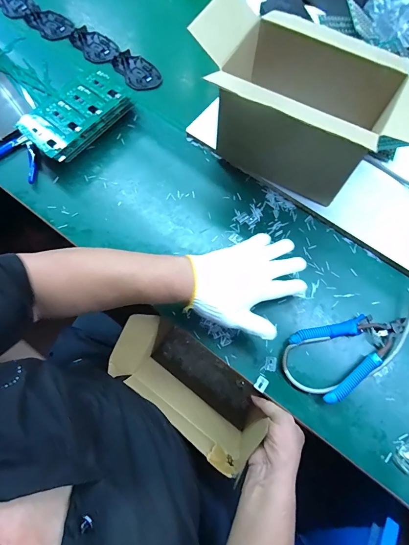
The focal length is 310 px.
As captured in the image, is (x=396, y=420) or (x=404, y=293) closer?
(x=396, y=420)

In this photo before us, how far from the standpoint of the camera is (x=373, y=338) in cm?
48.9

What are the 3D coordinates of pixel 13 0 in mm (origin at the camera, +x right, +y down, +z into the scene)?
(-441, -628, 725)

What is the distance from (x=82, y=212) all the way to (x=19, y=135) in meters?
0.200

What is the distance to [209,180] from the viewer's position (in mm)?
580

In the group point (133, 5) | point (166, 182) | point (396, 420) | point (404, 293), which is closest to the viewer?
point (396, 420)

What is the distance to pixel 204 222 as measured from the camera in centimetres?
55.3

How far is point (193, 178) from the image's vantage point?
581 millimetres

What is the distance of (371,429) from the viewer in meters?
0.448

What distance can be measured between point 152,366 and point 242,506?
0.874ft

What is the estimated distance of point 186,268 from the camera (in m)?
0.420

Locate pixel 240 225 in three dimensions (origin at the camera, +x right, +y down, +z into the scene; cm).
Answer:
(6.4, -8.3, 55.0)

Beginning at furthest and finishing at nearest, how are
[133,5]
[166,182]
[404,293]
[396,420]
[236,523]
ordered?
[133,5]
[166,182]
[404,293]
[396,420]
[236,523]

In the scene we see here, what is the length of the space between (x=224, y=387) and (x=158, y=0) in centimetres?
105.7

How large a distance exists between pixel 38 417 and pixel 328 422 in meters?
0.377

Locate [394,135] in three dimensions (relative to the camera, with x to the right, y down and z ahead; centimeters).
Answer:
(23.5, -17.0, 38.8)

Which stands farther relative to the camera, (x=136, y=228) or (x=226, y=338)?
(x=136, y=228)

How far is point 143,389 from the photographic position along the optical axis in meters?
0.511

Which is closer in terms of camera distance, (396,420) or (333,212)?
(396,420)

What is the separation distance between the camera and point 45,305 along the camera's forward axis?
396 millimetres

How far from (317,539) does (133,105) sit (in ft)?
2.917

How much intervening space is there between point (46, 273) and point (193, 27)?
36.4 centimetres

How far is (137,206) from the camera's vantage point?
0.564 metres
